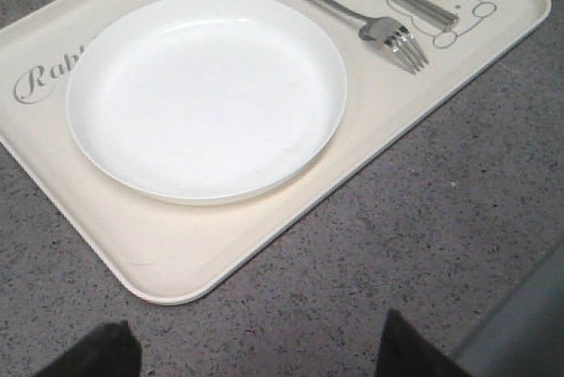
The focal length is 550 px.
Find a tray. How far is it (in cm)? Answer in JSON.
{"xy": [170, 251], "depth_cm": 32.4}
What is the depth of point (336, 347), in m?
0.29
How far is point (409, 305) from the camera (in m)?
0.30
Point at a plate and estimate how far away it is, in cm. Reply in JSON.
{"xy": [207, 96], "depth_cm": 38.1}
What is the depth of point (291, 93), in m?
0.38
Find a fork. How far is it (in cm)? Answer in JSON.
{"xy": [384, 30], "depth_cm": 39.7}
